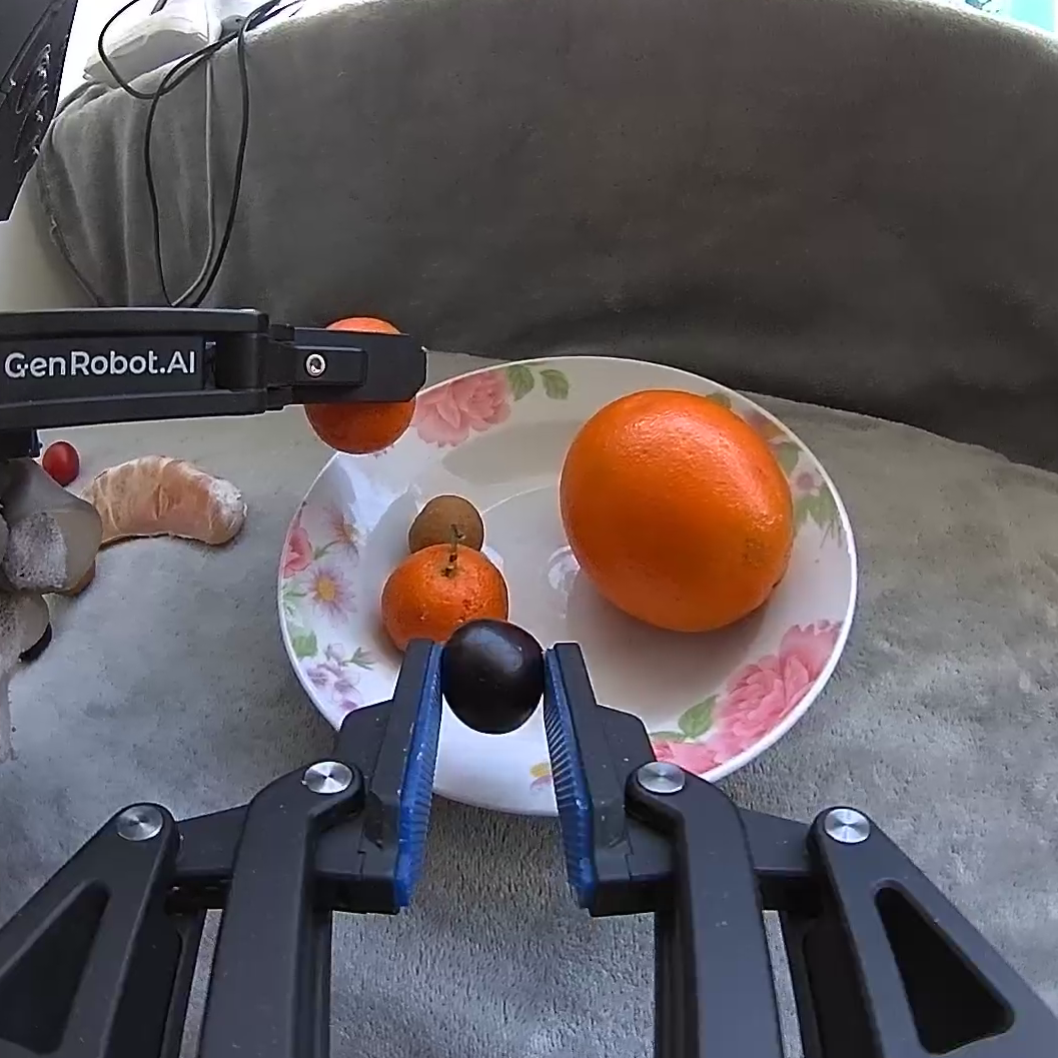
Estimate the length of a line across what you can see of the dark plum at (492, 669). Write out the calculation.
Physical size ≈ 2.3 cm
Edge pixels: (492, 620), (492, 735)
Apparent size = 735 - 620 = 115 px
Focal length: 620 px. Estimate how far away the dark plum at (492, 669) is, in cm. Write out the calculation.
Depth = focal length * physical size / apparent size = 620 * 2.3 / 115 = 12.4 cm
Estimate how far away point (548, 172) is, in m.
0.253
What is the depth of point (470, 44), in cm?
21.9
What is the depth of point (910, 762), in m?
0.138
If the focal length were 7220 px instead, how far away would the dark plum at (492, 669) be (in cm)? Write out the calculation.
Depth = focal length * physical size / apparent size = 7220 * 2.3 / 115 = 144.4 cm
